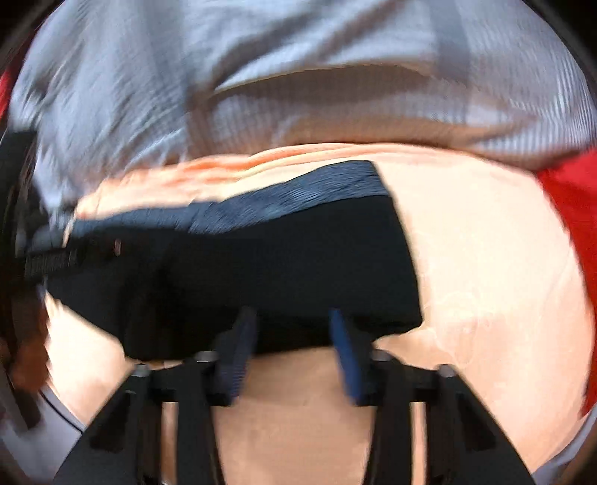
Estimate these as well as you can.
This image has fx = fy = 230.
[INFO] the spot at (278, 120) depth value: 0.264 meters
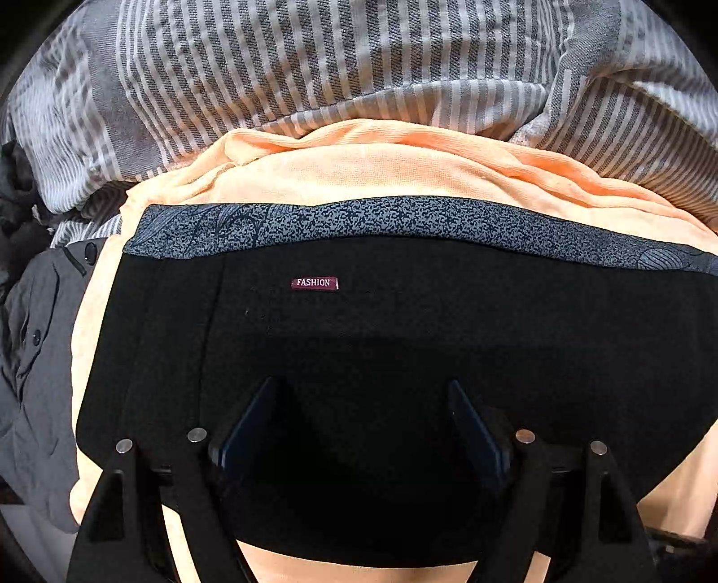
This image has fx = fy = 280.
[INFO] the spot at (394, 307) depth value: 0.126 meters
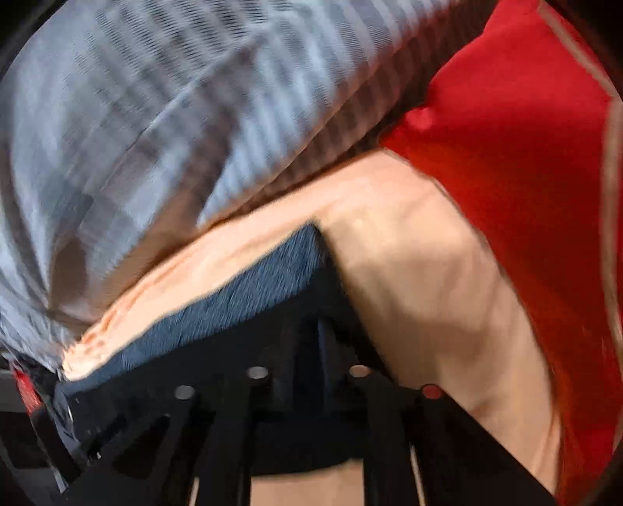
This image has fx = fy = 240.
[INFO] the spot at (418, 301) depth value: 0.141 meters
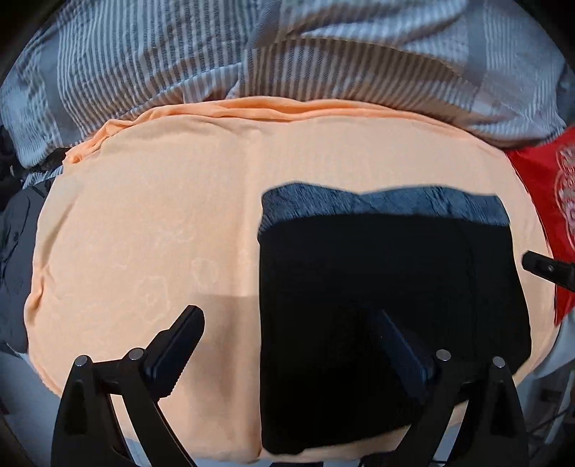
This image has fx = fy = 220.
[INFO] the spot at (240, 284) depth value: 0.224 meters
